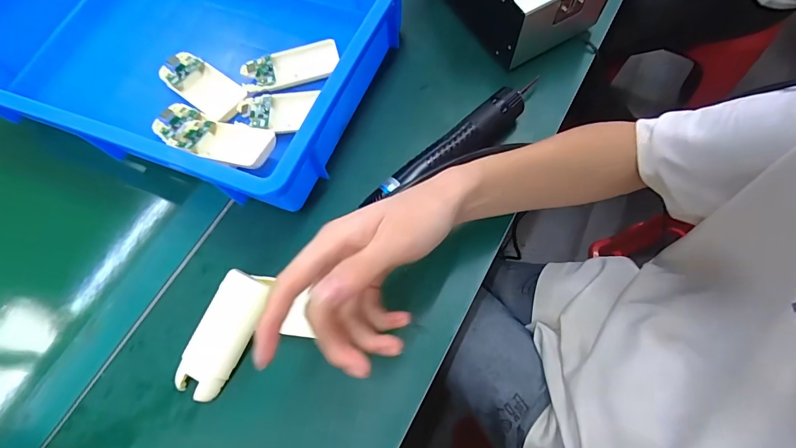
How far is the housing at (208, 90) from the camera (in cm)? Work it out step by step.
Opposite edges: (165, 62), (238, 111)
True size ≈ 9.3 cm
Size in the image = √((238 - 165)² + (111 - 62)²) = 88 px
Focal length ≈ 400 px
Depth = focal length × true size / size in the image = 400 × 9.3 / 88 = 42.3 cm
